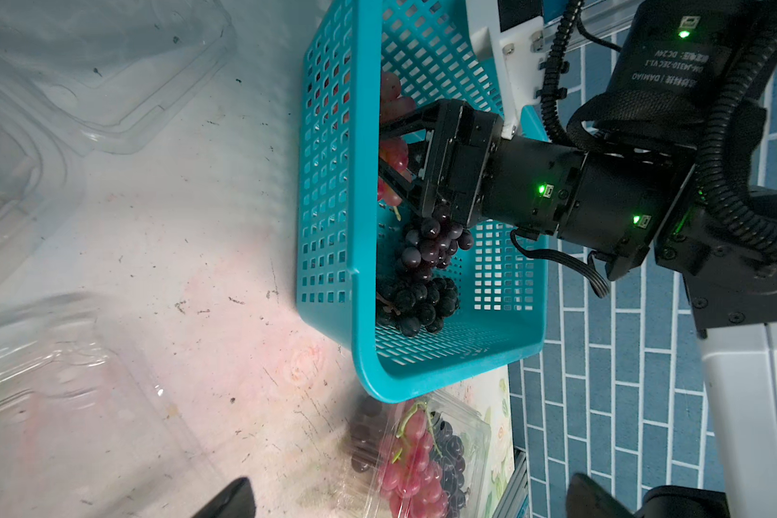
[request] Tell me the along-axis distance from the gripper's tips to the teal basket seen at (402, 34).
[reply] 236 mm
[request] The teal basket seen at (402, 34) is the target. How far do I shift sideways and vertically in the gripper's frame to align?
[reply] 6 mm left; 146 mm up
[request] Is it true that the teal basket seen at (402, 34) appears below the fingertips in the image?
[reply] no
